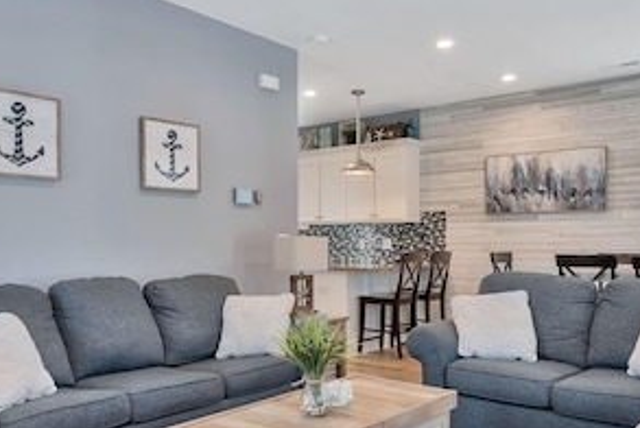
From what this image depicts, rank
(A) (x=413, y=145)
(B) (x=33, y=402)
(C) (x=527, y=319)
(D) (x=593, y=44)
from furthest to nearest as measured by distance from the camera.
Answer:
(A) (x=413, y=145), (D) (x=593, y=44), (C) (x=527, y=319), (B) (x=33, y=402)

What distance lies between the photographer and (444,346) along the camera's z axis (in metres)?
3.47

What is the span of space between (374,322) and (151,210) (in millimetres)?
3511

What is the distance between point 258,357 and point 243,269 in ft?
3.89

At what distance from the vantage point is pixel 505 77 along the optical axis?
6.24m

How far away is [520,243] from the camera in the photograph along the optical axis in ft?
22.0

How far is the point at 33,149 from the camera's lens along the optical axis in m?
3.56

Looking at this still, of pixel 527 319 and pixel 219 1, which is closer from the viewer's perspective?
pixel 527 319

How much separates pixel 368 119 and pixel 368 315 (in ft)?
8.03

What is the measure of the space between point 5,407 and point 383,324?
15.1 ft

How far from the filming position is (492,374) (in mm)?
3225

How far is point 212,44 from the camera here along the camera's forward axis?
184 inches

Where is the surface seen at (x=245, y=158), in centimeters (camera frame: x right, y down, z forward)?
(-55, -39, 487)

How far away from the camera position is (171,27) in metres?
4.40

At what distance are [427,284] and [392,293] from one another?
43 cm

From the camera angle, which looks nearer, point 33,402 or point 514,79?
point 33,402

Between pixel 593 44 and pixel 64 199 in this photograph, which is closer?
pixel 64 199

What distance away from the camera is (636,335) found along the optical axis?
3.33 metres

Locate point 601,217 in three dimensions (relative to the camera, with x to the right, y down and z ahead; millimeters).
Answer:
(2679, 60, 6223)

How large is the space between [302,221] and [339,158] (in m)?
0.91

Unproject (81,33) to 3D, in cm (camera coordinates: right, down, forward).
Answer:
(-138, -102, 387)

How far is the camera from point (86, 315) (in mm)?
3342

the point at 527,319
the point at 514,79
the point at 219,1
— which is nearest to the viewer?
the point at 527,319
